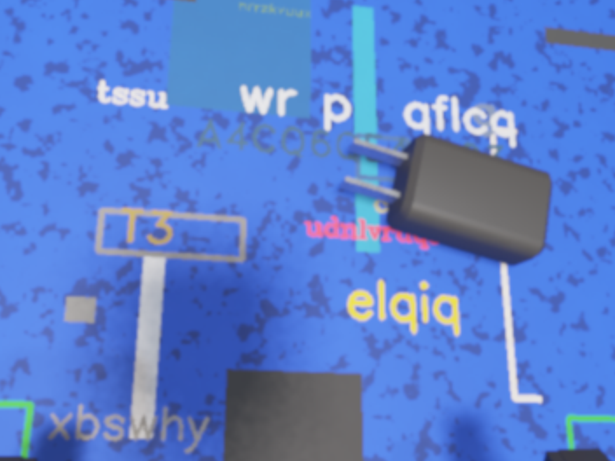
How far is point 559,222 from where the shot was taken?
0.208 meters

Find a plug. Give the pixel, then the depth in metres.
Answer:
(462, 198), 0.181 metres

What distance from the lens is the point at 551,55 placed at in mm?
226

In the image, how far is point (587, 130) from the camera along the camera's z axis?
0.723 ft

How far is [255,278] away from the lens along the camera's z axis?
180 millimetres

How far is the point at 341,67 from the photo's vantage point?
205 millimetres

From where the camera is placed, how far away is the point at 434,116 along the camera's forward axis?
20.8cm

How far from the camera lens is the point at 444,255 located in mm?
196

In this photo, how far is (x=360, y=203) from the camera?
0.194 meters
